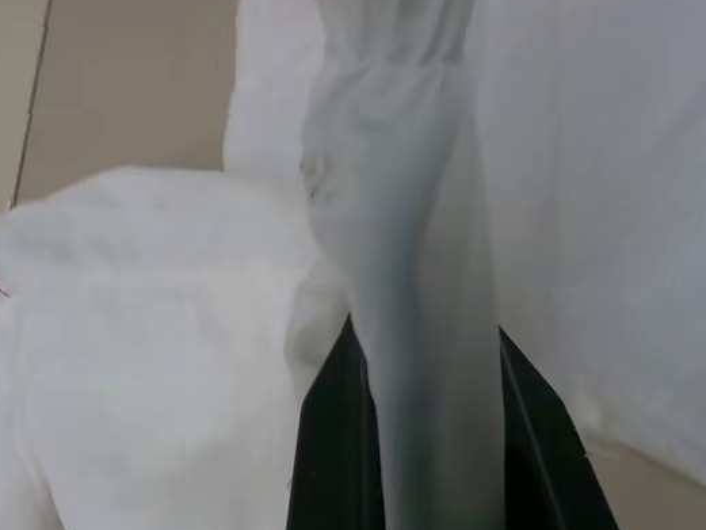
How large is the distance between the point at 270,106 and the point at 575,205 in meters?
0.115

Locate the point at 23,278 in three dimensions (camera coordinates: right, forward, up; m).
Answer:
(-0.117, 0.188, -0.005)

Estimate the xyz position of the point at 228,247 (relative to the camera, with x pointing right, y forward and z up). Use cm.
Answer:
(-4.0, 17.0, 0.6)

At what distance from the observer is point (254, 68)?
0.211m

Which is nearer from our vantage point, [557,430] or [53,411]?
[557,430]

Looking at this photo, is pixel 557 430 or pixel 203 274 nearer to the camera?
pixel 557 430

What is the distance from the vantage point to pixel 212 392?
16.3 centimetres

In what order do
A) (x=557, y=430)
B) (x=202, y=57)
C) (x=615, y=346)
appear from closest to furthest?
(x=557, y=430)
(x=615, y=346)
(x=202, y=57)

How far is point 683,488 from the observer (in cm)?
14.8

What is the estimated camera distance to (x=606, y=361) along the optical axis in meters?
0.159

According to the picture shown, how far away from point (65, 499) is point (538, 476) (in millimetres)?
168

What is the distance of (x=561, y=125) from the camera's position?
18.0cm

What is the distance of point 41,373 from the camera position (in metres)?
0.181

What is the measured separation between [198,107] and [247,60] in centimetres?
2.7

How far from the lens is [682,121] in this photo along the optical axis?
17.2 cm

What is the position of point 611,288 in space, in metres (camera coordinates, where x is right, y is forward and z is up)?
(0.080, 0.164, -0.007)

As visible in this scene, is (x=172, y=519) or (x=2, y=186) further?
(x=2, y=186)

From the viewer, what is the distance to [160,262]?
0.581 feet

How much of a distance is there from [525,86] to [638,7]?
0.050m

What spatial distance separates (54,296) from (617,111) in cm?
20.3

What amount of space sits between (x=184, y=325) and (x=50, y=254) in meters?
0.058

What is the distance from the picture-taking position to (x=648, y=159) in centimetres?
17.1

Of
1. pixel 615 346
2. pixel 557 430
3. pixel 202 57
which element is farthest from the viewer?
pixel 202 57
